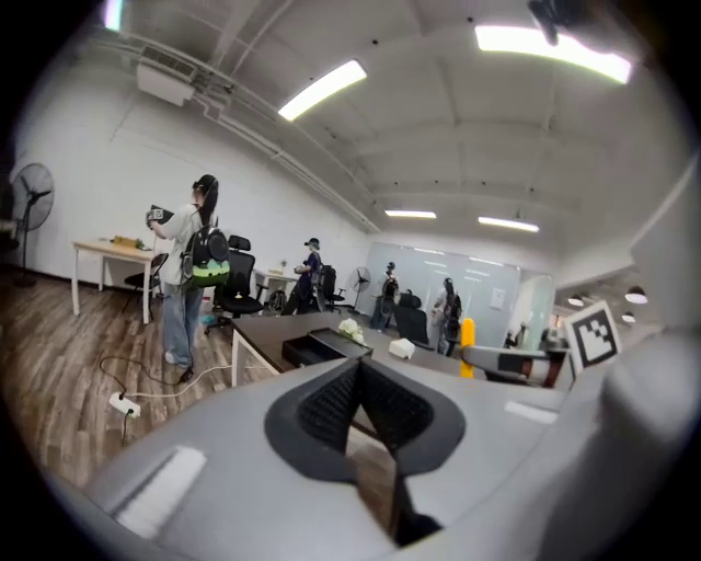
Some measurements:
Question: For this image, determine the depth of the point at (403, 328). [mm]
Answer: 1615 millimeters from the camera.

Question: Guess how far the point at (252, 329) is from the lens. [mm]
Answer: Depth: 636 millimeters.

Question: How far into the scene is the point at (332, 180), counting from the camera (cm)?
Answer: That's 344.5 centimeters.

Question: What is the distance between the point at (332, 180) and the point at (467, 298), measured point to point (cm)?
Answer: Straight line: 416.3 centimeters.

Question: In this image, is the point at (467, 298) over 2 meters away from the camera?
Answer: yep

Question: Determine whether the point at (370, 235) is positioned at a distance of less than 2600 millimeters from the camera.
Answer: nope

